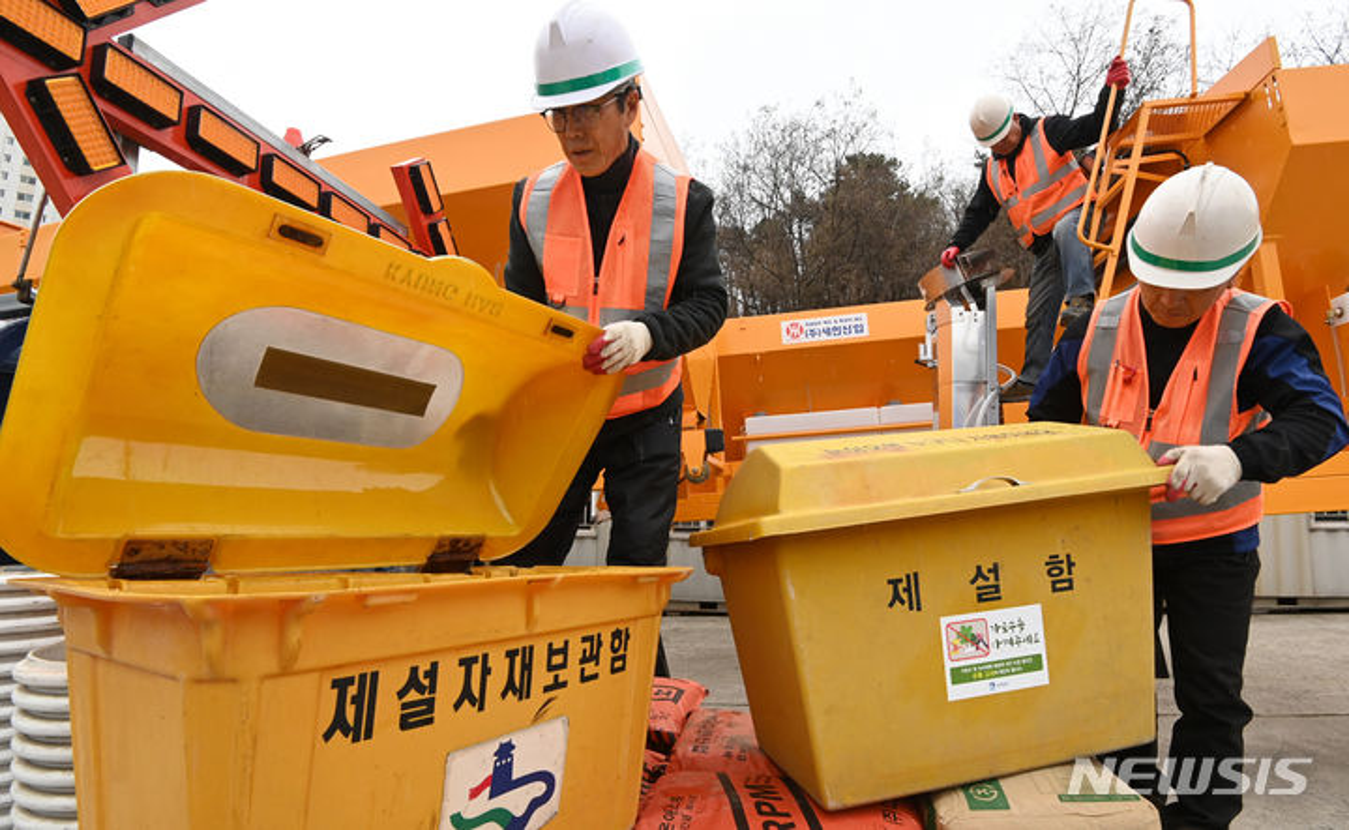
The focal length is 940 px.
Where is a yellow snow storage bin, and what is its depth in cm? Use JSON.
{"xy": [939, 604], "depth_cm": 174.7}
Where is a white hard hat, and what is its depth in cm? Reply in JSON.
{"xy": [1196, 229], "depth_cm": 198.3}
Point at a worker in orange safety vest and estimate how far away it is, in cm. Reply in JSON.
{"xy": [1038, 212], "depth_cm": 412.9}
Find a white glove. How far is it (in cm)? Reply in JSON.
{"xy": [1203, 471], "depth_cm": 184.3}
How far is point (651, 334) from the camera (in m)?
2.00
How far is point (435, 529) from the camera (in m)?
1.98
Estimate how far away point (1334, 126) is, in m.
3.25
